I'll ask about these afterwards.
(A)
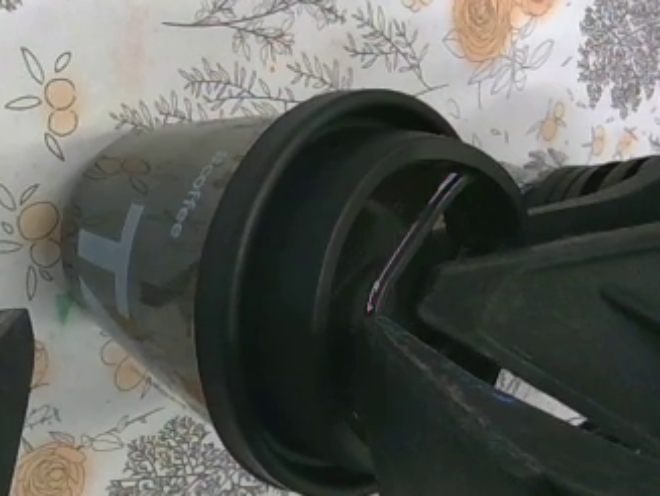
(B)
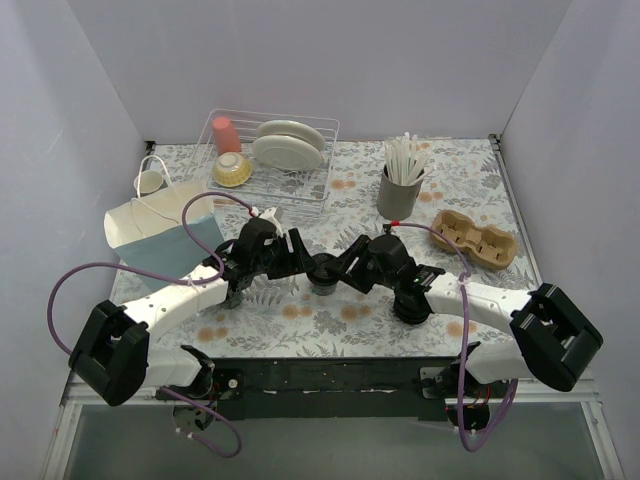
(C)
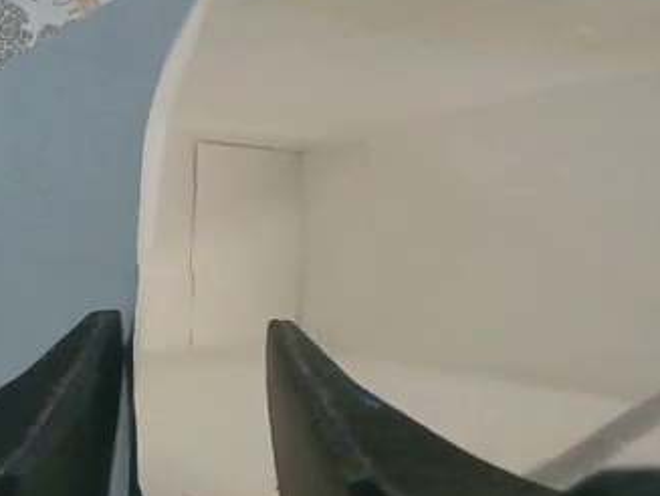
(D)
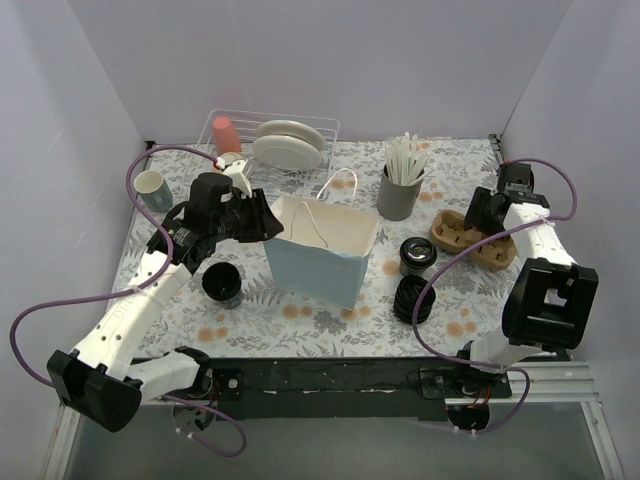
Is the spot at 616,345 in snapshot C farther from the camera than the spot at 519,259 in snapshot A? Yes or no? yes
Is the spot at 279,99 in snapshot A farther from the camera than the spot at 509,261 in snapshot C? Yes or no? no
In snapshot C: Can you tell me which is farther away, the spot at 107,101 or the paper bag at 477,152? the paper bag at 477,152
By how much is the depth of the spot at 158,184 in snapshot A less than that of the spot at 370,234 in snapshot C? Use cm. 20.1 cm
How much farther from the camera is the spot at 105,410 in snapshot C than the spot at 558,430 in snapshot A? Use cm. 3.3 cm
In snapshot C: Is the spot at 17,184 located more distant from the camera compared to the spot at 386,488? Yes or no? yes
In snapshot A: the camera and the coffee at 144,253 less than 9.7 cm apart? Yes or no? no
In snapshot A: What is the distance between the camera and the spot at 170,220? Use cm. approximately 16.9 cm
